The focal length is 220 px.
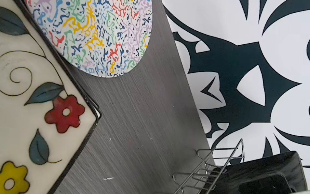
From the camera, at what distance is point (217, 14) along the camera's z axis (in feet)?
1.639

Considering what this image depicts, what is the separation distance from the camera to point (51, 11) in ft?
0.846

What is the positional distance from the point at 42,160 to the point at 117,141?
0.505 ft

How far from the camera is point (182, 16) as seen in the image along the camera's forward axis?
1.748 ft

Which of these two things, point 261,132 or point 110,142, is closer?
point 110,142

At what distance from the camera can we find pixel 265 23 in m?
0.474

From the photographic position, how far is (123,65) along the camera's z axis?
14.17 inches

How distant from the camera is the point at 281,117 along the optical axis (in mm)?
597

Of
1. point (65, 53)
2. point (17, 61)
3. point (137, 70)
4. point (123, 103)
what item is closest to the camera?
point (17, 61)

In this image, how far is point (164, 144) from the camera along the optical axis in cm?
48.2

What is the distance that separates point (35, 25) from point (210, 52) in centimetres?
44.0

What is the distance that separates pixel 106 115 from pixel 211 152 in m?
0.500

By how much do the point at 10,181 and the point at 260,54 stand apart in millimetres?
522

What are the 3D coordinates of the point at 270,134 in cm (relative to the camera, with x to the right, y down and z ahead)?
(32.6, 9.9, 64.3)

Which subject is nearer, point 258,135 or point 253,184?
point 253,184

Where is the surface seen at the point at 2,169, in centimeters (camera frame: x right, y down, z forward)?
(-13.5, 6.0, 18.5)

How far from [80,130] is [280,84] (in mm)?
490

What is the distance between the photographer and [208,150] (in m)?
0.703

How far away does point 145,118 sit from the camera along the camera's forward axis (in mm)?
426

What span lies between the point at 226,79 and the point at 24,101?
502mm

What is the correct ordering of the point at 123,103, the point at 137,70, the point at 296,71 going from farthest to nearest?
the point at 296,71 > the point at 137,70 > the point at 123,103

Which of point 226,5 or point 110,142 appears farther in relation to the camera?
point 226,5

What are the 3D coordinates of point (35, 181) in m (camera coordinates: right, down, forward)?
(-0.117, 0.077, 0.206)
